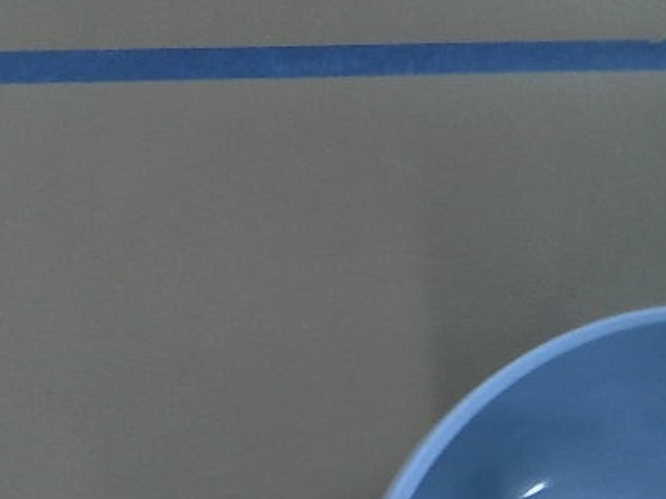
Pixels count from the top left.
<question>What's the depth to the point at (14, 7)? Answer in cm. Number only.</question>
<answer>22.7</answer>
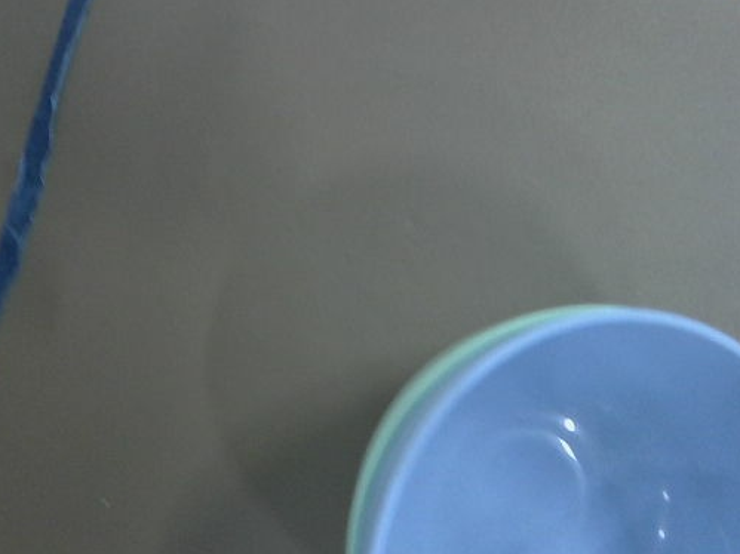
<question>What's the depth to the point at (536, 488)? Answer in cm. Number only.</question>
<answer>25.3</answer>
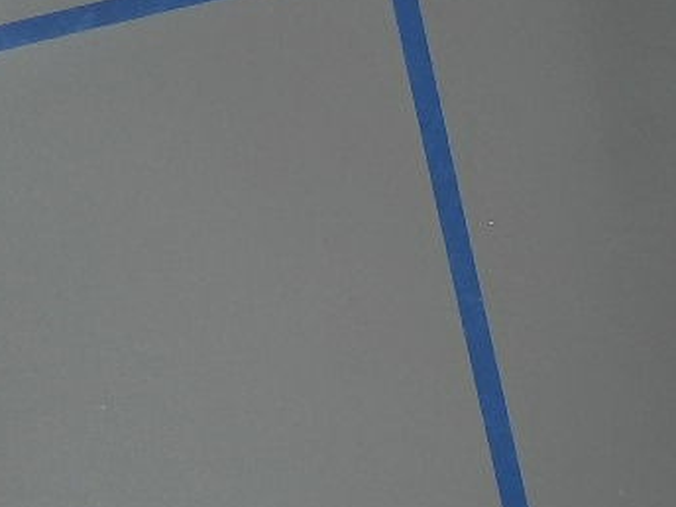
<question>What's the depth to the point at (413, 488)? Answer in cm. Number only.</question>
<answer>35.9</answer>
